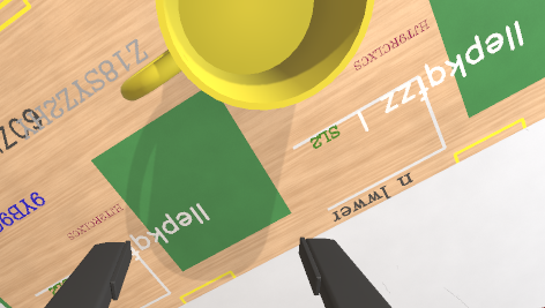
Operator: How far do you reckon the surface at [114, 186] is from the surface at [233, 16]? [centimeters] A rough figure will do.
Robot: about 14cm
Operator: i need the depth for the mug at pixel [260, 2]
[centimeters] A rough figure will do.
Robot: about 23cm
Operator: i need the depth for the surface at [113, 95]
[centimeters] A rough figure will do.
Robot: about 24cm
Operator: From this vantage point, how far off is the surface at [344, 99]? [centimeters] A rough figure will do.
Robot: about 26cm
